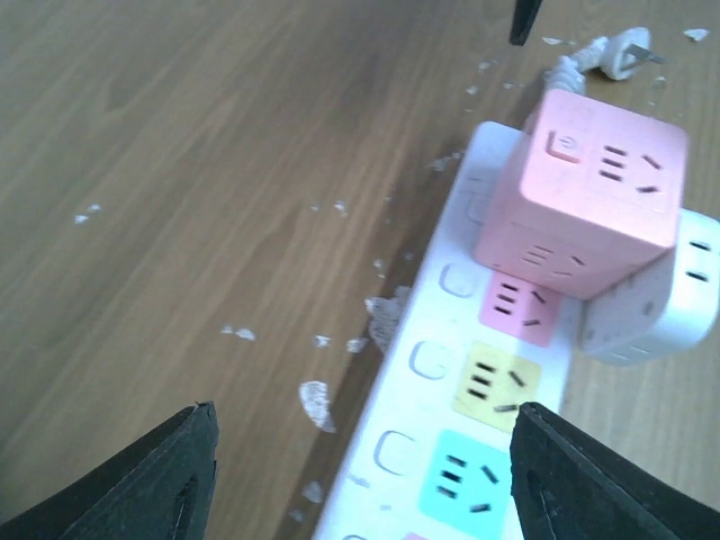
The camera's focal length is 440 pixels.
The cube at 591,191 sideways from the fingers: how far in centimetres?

right 8.5 centimeters

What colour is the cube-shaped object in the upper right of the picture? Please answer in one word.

Pink

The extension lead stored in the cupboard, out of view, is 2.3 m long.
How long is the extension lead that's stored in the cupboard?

2.3 m

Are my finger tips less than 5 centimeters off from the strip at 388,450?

no

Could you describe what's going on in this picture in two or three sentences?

A long white power strip with colourful socket panels lies on a brown wood-grain surface, with a pink cube-shaped adapter and a white one at its far end. Pale, irregular flecks or worn patches are scattered over the surface around it. Two dark gripper fingers reach in from the bottom corners.

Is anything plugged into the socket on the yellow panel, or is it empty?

It's empty

